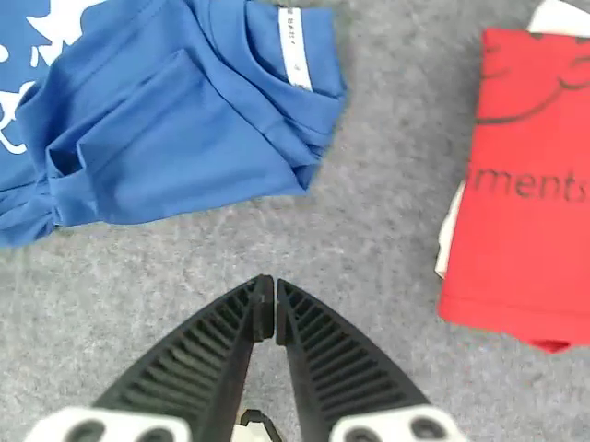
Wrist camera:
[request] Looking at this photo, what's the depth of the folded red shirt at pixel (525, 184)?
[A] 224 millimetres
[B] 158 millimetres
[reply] [A] 224 millimetres
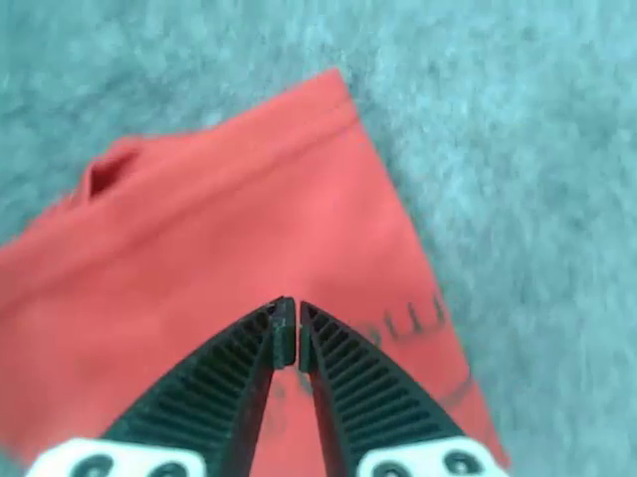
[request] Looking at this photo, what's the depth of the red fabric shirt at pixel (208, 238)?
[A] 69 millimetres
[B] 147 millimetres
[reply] [B] 147 millimetres
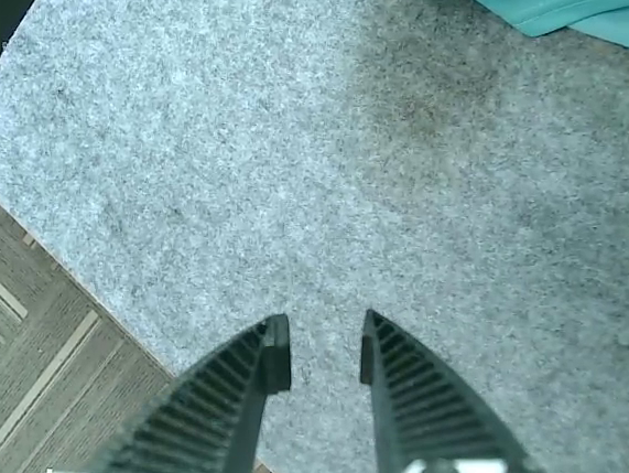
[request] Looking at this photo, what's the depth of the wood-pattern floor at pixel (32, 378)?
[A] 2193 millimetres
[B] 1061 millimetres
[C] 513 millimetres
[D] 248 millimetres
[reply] [B] 1061 millimetres
